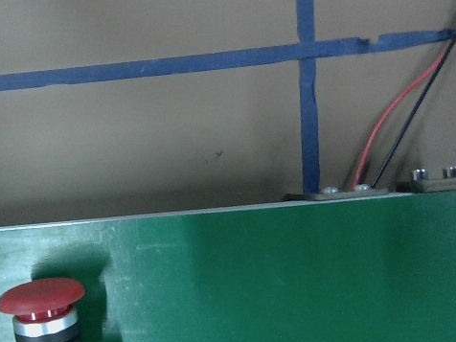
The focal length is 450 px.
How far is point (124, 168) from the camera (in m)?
0.286
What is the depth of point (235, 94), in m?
0.275
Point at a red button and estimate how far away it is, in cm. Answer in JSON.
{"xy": [39, 301], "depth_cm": 20.0}
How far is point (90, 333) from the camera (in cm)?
22.7
